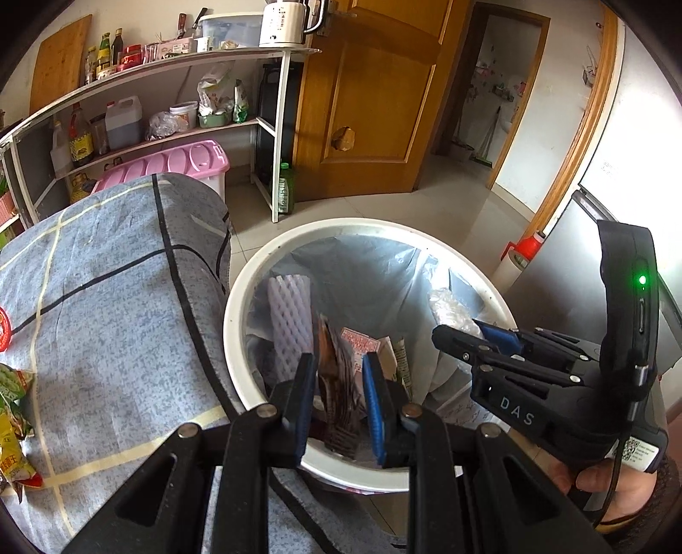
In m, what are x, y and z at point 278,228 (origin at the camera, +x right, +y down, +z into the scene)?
(-0.247, -0.272, 1.060)

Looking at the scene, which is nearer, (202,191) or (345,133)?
(202,191)

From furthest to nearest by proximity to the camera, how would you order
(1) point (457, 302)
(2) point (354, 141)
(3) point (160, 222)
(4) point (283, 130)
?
(2) point (354, 141)
(4) point (283, 130)
(3) point (160, 222)
(1) point (457, 302)

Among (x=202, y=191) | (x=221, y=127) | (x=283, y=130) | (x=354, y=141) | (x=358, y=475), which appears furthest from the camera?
(x=354, y=141)

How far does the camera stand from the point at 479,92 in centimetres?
199.5

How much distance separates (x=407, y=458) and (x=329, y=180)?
127.1cm

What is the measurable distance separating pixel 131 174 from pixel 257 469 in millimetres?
1053

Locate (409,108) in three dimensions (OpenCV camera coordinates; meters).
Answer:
(0.358, -0.917, 1.035)

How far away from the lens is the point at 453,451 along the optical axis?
0.206ft

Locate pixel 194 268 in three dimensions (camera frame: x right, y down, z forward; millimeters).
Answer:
(-121, -21, 199)

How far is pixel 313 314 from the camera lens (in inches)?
8.56

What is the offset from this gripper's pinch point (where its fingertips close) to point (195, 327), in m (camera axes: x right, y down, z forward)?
(-0.093, -0.012, 0.023)

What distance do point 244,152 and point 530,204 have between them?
226.0 cm

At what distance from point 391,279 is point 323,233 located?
9.5cm

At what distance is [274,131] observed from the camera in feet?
2.60

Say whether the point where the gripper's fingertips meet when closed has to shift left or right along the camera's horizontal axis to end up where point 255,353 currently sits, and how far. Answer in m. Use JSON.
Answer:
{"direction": "left", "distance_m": 0.058}

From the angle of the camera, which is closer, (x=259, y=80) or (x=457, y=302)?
(x=457, y=302)

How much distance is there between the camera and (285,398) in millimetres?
85

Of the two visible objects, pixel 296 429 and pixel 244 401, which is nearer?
pixel 296 429

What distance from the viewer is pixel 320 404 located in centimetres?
18.6

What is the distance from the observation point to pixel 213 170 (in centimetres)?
70.1

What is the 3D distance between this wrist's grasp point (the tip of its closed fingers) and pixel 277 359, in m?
0.08

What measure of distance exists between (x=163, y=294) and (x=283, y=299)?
0.316 feet

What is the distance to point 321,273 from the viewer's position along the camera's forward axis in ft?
0.88

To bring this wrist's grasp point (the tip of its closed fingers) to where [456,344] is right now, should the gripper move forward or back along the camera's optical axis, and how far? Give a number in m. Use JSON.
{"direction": "forward", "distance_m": 0.026}

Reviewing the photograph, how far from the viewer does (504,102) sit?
85.30 inches

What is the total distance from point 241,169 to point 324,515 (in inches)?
55.56
